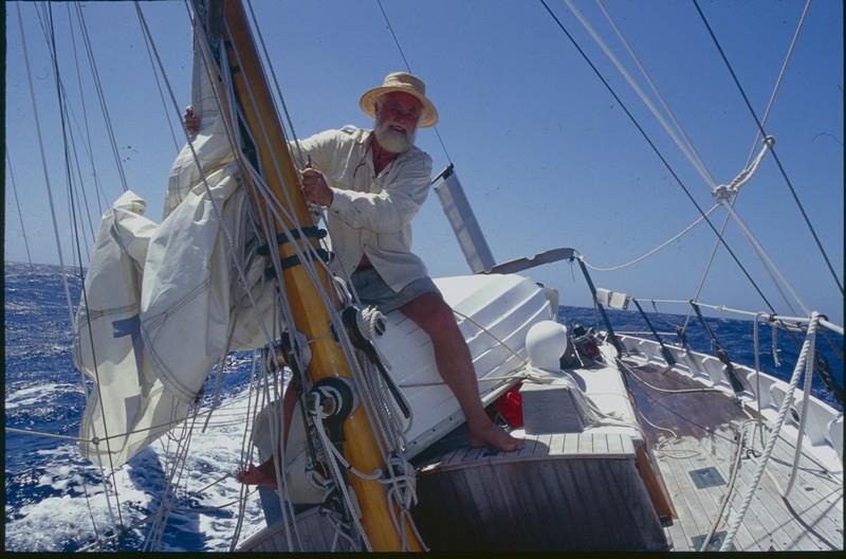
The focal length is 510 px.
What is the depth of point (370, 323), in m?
2.502
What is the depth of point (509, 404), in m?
3.711
